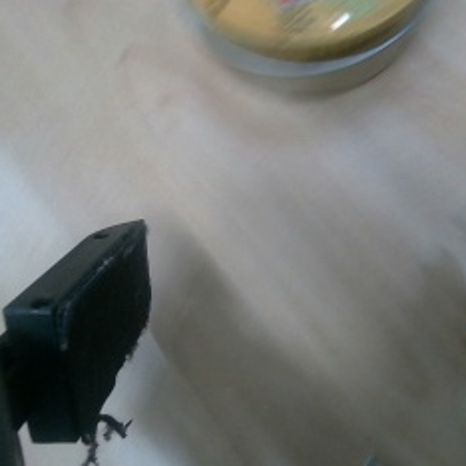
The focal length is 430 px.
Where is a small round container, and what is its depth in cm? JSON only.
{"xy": [311, 40], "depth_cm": 10.5}
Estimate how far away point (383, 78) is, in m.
0.122
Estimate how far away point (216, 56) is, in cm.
12.7
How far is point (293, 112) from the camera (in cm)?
12.1
